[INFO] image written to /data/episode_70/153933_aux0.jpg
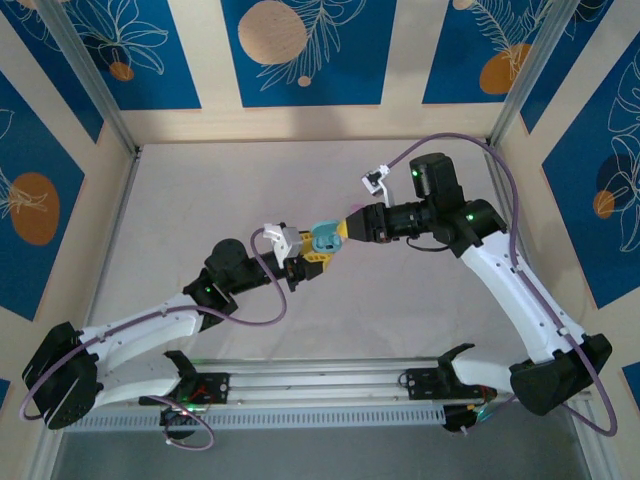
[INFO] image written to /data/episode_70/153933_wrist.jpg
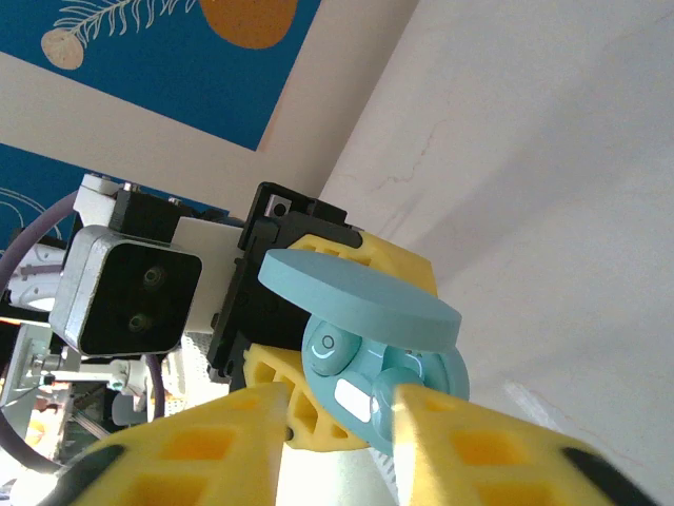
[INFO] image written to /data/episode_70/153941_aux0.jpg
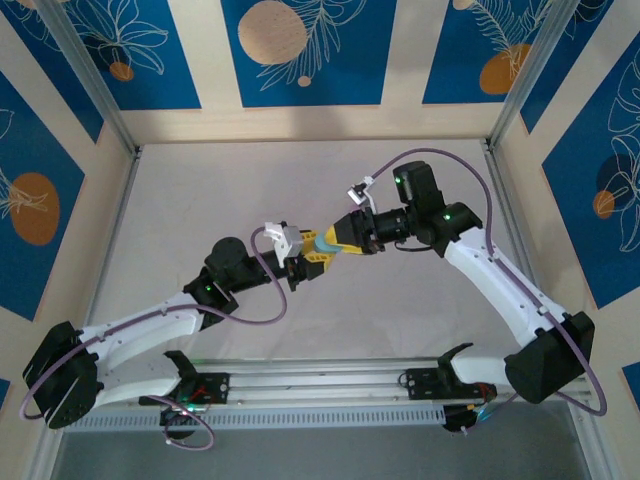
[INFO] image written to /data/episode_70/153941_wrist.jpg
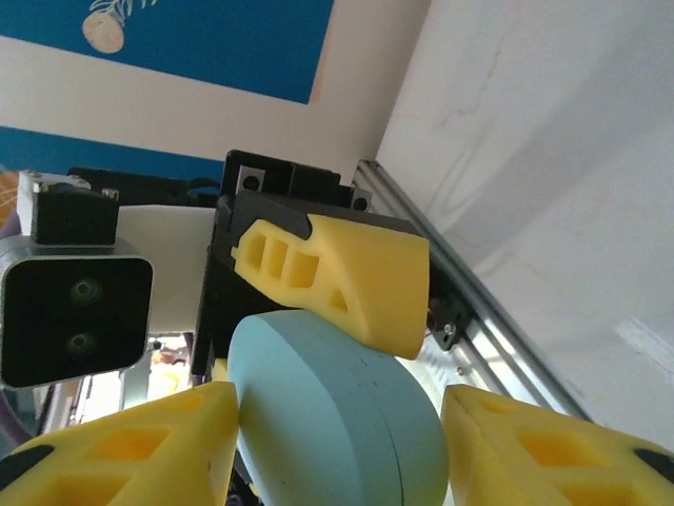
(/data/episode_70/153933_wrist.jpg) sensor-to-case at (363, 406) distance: 12 centimeters.
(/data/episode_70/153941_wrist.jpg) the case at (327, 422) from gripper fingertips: 2 centimeters.
